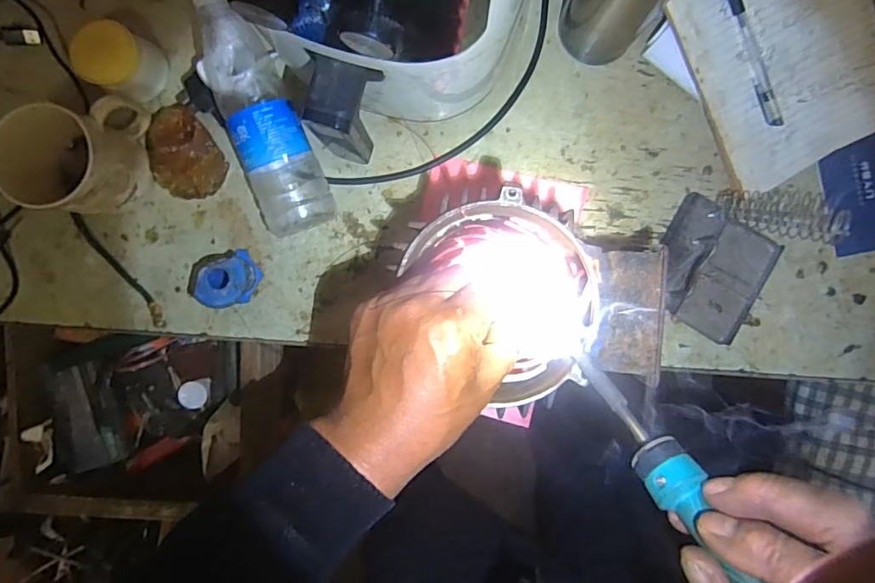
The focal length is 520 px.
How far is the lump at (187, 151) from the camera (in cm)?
47.6
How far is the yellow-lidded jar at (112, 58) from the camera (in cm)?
47.9
